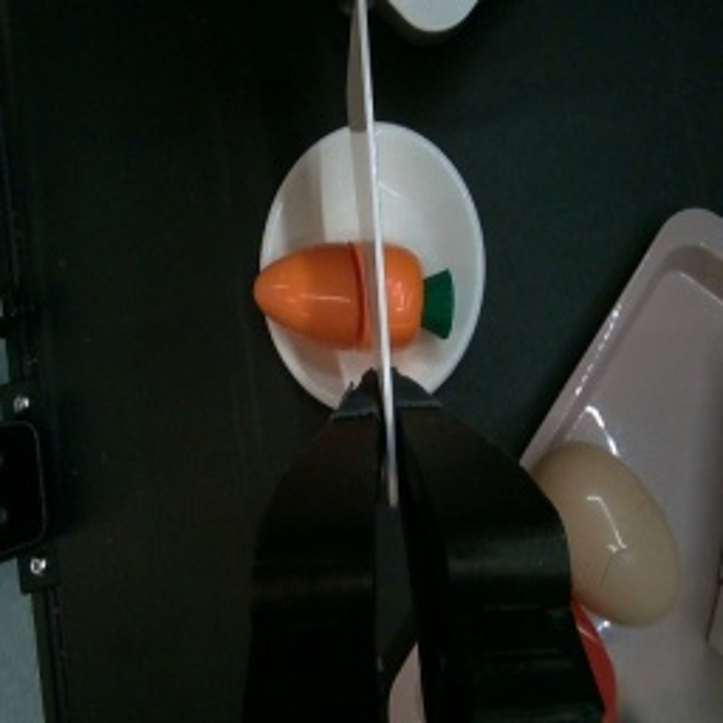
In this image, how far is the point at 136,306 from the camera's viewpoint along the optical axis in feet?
0.801

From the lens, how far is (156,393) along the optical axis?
238mm

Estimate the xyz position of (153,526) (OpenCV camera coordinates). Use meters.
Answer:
(-0.109, 0.065, 0.232)

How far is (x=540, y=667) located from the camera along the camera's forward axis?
65 mm

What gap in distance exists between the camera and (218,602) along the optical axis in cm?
22.6

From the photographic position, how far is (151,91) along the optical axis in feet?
0.840

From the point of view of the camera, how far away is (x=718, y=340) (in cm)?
22.4

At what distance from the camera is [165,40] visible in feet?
0.846

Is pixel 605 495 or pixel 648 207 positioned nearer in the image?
pixel 605 495

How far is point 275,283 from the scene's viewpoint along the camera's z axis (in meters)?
0.212

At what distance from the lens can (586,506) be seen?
0.180 meters

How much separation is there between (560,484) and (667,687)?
10.3 centimetres

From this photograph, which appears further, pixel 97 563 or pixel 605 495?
pixel 97 563

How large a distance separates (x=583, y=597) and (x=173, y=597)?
0.641 feet

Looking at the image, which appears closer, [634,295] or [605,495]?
[605,495]

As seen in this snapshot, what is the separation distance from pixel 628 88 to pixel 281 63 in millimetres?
190

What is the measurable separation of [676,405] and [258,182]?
0.235 metres

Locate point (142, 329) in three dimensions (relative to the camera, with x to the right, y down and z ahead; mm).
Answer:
(-120, -14, 243)

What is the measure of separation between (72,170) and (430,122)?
208mm

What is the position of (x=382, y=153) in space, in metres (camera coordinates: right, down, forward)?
(0.011, -0.082, 0.233)

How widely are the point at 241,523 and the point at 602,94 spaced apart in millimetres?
256
